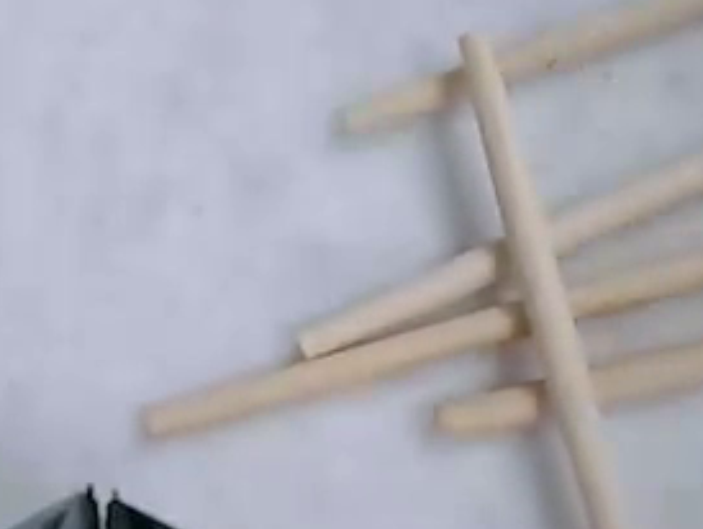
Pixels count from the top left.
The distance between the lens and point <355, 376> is 168 mm.
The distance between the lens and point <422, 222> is 175 mm.
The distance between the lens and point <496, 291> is 170 mm.
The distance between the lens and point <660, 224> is 169 mm.
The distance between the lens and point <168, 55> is 189 mm.
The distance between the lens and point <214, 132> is 184 mm.
